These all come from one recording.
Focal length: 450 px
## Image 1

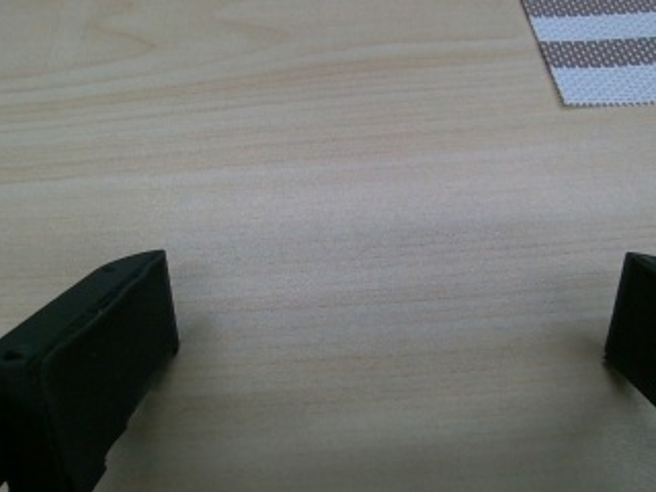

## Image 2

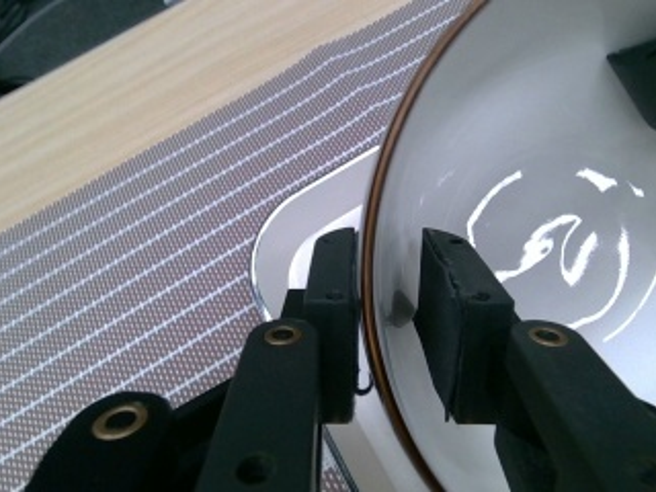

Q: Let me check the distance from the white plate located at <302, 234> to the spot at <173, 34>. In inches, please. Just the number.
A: 6.7
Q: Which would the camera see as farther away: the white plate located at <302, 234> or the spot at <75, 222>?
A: spot at <75, 222>
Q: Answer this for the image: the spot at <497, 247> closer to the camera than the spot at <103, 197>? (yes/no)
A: Yes.
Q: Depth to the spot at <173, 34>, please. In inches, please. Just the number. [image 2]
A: 10.2
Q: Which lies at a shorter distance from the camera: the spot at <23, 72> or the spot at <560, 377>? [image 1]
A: spot at <560, 377>
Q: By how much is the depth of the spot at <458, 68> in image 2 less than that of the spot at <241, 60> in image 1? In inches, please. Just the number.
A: 2.1
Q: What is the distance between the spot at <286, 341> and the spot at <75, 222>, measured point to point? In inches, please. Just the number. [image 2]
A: 7.0
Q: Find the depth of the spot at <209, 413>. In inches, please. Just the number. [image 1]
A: 3.6
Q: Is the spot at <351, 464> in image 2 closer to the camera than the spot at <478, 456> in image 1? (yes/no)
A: No.
